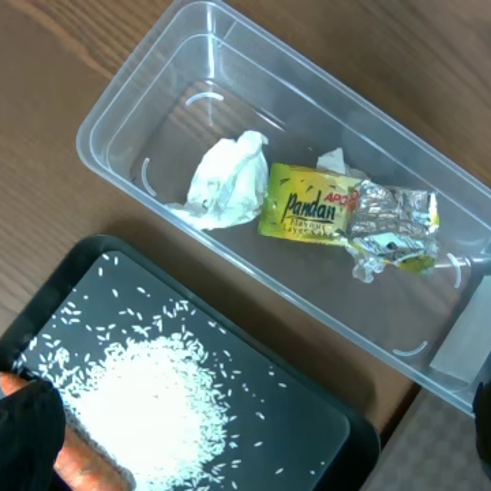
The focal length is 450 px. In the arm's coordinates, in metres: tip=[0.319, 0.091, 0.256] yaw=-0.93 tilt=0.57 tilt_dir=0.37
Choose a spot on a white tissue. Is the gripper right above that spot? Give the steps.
White tissue: at (228, 183)
Going straight down, the gripper lands at: (209, 317)
Gap right in the image ≈ 0.011 m
Gap up in the image ≈ 0.100 m
Image right, in the arm's axes = (cos(yaw), sin(yaw)) = (cos(-0.93), sin(-0.93)) = (0.598, -0.802)
Image up, in the arm's axes = (-sin(yaw), cos(yaw)) = (0.802, 0.598)
Move = gap right × image right + gap up × image up = 0.011 × (0.598, -0.802) + 0.100 × (0.802, 0.598) = (0.087, 0.051) m
Target = tip + move = (0.319, 0.091) + (0.087, 0.051) = (0.406, 0.142) m
Distance to move = √(0.087² + 0.051²) = 0.101 m
Lined up (within 0.02 m)? 0.101 ≥ 0.02, so no
